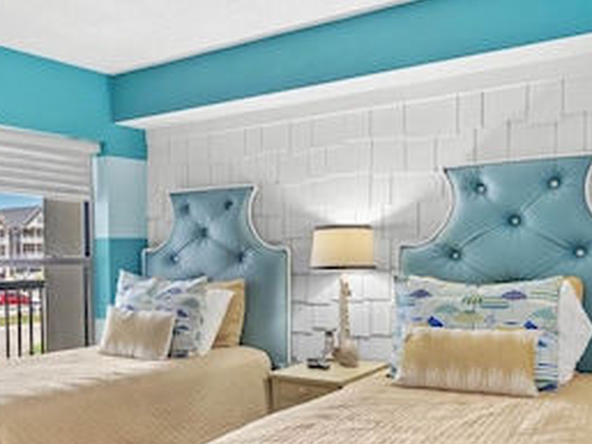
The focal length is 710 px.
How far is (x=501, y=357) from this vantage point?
264cm

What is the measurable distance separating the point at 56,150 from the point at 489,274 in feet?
8.05

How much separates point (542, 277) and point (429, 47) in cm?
112

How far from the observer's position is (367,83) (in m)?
3.60

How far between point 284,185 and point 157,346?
120cm

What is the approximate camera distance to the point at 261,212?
13.2ft

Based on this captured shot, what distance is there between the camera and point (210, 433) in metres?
3.13

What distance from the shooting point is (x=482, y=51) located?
3.20m

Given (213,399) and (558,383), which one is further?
(213,399)

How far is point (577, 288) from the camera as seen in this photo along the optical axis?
3.07 metres

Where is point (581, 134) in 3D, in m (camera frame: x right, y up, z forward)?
(1.17, 0.35, 3.22)

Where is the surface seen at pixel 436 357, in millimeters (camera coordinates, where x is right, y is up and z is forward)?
(506, -512, 2706)

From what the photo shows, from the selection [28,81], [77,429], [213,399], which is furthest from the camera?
[28,81]

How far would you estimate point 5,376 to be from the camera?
2.80m

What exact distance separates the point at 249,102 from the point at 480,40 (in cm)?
123

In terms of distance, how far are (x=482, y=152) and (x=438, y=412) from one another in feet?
4.90

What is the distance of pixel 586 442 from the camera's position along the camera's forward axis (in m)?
2.03

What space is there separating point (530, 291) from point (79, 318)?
2.68m

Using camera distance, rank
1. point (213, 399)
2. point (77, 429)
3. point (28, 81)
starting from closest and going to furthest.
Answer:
point (77, 429), point (213, 399), point (28, 81)

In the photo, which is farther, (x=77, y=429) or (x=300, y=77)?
(x=300, y=77)

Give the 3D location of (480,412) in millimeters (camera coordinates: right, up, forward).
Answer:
(569, -612, 2317)

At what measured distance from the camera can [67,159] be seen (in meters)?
4.11

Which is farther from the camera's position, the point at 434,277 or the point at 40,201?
the point at 40,201
